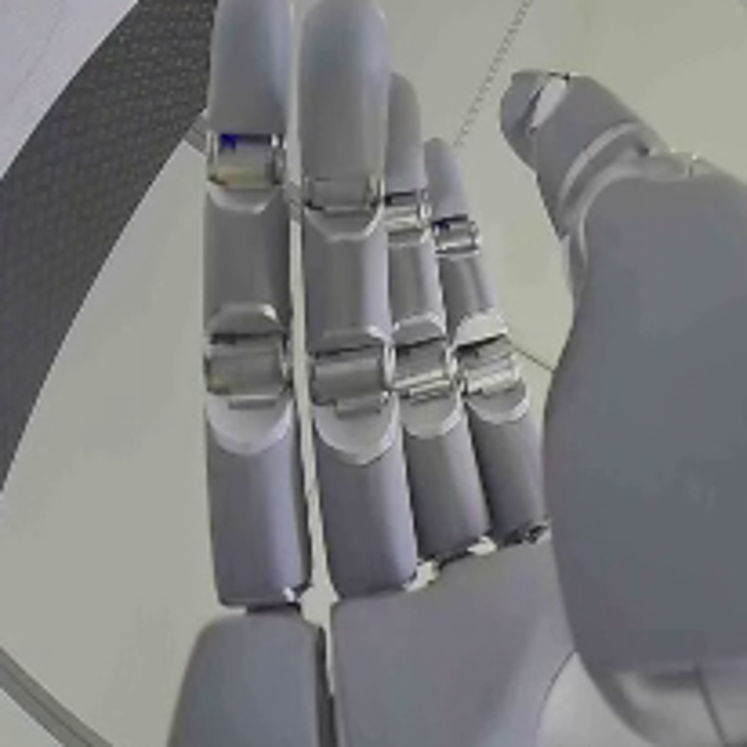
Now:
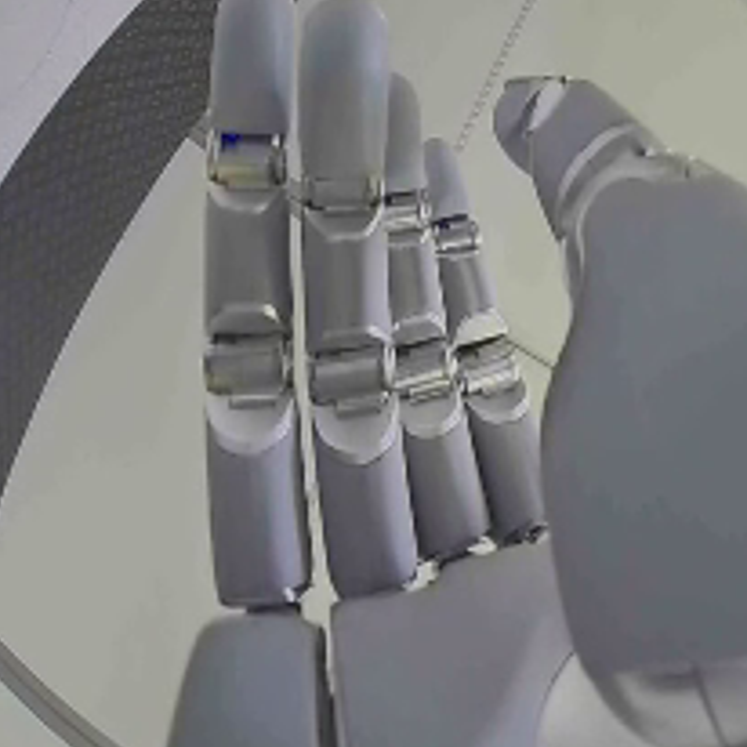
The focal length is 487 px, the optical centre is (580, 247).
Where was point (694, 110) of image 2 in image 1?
[691, 110]
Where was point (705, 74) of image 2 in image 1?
[702, 74]
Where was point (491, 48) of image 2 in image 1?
[489, 47]
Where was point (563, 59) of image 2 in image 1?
[563, 58]
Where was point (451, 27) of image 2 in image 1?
[447, 28]
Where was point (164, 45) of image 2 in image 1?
[158, 49]
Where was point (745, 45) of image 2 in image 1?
[741, 45]
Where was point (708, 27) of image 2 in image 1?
[705, 27]
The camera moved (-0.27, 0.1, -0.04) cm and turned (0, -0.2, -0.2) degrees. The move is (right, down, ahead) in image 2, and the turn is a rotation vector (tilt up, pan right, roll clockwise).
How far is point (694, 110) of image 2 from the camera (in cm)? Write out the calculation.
Same point in image 1: (691, 110)
Lens distortion: too large to triangulate
Depth ≈ 116.0 cm
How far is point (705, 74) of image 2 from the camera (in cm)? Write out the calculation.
Same point in image 1: (702, 74)
Lens distortion: too large to triangulate
Depth ≈ 114.8 cm
